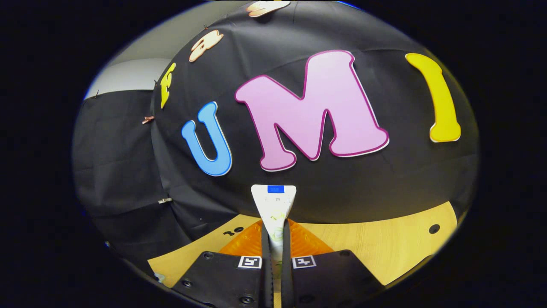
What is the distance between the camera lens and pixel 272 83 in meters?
0.314

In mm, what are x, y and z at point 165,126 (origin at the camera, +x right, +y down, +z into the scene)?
(-680, -218, 639)

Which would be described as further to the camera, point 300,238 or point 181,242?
point 181,242

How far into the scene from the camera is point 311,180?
37.9 cm

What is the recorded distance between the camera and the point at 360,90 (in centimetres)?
22.8

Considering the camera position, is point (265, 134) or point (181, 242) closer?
point (265, 134)

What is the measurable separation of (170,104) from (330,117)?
806 millimetres

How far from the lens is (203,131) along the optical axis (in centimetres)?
49.7

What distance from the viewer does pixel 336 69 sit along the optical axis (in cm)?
23.1

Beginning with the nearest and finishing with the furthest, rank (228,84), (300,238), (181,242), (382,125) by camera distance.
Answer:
(300,238)
(382,125)
(228,84)
(181,242)

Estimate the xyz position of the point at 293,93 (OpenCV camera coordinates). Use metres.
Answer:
(0.048, -0.179, 0.302)

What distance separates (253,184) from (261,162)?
12.6cm

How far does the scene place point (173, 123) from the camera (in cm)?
59.0

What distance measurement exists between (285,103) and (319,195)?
0.319 metres

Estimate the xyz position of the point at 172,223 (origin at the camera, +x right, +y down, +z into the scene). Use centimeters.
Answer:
(-75.0, 55.7, 68.9)

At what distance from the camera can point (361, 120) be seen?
0.835ft

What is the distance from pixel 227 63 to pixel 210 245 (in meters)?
0.865

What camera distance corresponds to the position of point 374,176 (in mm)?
286

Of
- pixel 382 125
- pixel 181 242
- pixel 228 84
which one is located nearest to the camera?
pixel 382 125

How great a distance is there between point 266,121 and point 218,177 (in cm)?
37.9

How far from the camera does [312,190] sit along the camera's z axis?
0.395 m

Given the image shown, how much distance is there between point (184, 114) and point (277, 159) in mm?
512

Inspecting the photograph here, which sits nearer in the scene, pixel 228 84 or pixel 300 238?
pixel 300 238
